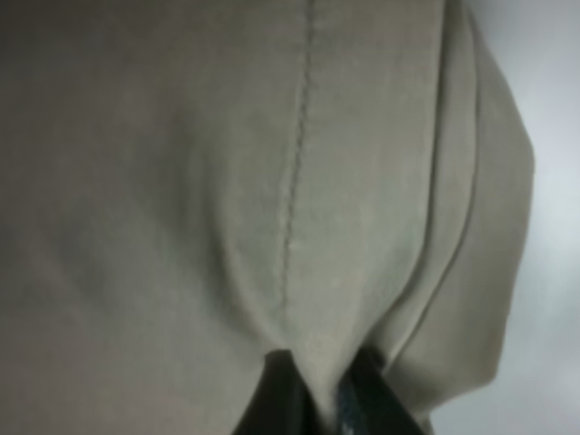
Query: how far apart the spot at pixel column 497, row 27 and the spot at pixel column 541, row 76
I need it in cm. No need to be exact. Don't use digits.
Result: two centimetres
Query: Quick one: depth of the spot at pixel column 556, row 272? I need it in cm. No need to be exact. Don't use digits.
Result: twenty-three centimetres
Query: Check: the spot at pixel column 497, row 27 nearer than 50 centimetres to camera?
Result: yep
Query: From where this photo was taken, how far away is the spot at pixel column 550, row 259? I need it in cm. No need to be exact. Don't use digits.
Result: twenty-three centimetres
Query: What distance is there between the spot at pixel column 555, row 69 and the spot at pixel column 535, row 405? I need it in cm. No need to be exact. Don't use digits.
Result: twelve centimetres
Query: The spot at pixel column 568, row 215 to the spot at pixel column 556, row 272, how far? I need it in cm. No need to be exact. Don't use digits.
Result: two centimetres
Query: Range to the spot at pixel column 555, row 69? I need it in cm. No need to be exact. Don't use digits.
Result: twenty-one centimetres
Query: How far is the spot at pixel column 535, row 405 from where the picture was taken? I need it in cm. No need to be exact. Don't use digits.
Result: twenty-four centimetres
